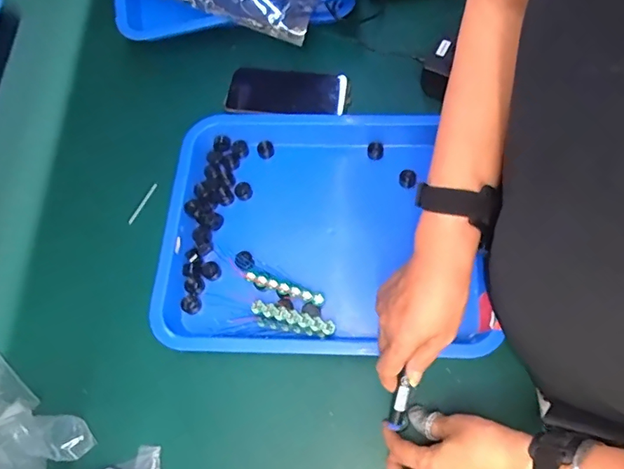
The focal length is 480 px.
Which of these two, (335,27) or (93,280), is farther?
(335,27)

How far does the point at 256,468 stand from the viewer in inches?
19.23

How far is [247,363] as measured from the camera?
0.57 meters

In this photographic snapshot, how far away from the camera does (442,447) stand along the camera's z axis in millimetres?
403

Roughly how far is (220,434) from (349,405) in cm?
14.1

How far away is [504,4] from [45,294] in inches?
21.25

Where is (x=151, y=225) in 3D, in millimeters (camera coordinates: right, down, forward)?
(-201, -11, 633)

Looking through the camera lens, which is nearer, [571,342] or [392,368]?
[571,342]

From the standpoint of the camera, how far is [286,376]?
55.2 centimetres

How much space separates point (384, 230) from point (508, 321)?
8.04 inches

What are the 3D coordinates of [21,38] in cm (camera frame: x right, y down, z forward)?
(-41.0, -27.7, 73.7)

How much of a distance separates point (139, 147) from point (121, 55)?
0.14 m

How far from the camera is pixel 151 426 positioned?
20.64 inches

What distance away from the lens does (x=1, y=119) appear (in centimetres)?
72.0

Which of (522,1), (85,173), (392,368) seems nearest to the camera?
(522,1)

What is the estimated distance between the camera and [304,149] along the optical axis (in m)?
0.64

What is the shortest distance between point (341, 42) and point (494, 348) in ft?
1.53

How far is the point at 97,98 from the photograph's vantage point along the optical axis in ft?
2.14

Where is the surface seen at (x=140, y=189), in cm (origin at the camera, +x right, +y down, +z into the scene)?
(-21.5, -5.6, 63.7)

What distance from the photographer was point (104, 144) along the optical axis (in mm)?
641

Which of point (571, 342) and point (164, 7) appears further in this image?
point (164, 7)

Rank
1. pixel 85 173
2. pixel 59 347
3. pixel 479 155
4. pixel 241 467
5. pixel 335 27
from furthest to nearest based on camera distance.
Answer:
pixel 335 27 > pixel 85 173 > pixel 59 347 > pixel 241 467 > pixel 479 155

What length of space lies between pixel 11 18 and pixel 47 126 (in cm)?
15.3
